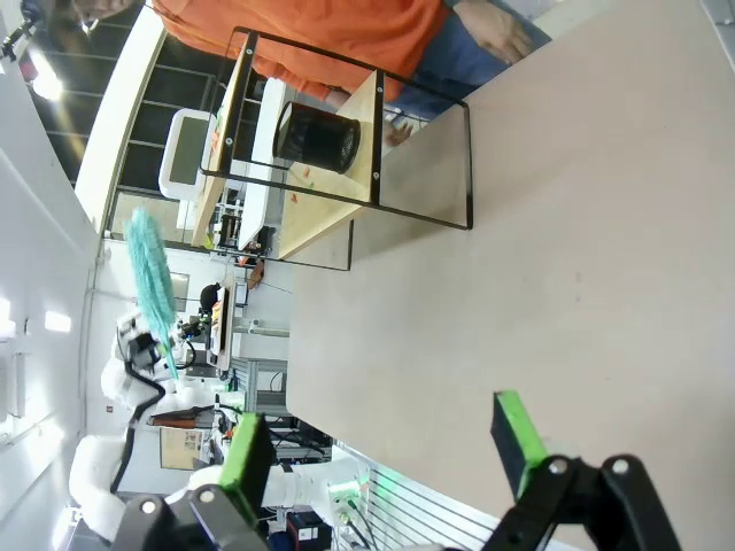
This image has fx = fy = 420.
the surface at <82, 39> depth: 12.9 feet.
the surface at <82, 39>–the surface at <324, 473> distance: 20.0 feet.
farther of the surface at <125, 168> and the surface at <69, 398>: The surface at <125, 168>.
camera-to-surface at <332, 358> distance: 3.1 feet.
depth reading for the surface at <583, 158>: 1.3 feet.
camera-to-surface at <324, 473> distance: 3.3 feet.
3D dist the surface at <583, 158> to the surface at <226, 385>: 9.2 feet.
